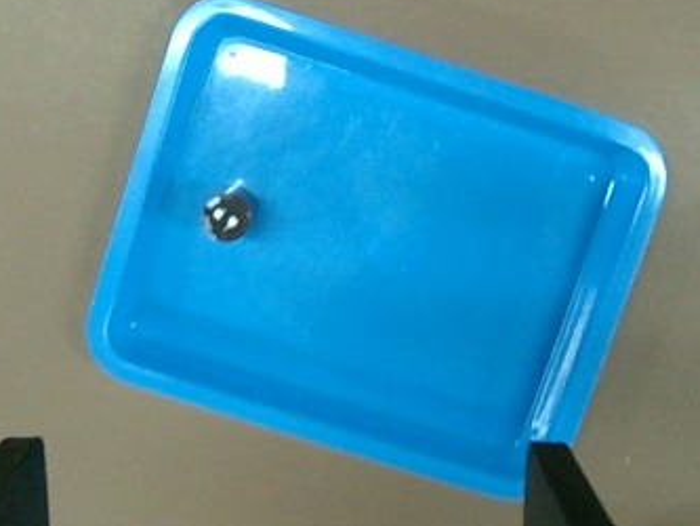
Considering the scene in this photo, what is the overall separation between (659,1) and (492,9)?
0.370 feet

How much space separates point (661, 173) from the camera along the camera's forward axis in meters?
0.528

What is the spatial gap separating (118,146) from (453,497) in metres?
0.341

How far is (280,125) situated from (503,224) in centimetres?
16.7

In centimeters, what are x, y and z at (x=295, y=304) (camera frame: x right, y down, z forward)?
(-3.8, 2.7, 56.8)

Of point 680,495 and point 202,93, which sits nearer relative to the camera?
point 202,93

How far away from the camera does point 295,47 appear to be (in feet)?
1.714

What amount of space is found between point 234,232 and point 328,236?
7.6cm

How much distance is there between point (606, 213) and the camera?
558mm

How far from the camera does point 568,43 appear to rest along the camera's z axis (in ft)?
1.769

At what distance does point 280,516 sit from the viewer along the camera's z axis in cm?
60.1

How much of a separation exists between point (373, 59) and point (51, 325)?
28.6 cm

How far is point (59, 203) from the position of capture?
0.549m

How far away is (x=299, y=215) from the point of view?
0.556 meters

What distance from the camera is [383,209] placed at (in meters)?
0.557

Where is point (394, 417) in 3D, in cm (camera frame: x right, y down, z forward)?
(3.1, 10.7, 58.5)

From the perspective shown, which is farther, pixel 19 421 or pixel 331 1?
pixel 19 421

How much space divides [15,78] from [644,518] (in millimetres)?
539

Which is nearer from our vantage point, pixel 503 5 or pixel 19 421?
pixel 503 5

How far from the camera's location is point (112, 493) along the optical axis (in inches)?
23.35

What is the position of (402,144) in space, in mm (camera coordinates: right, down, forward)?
(35, -81, 548)
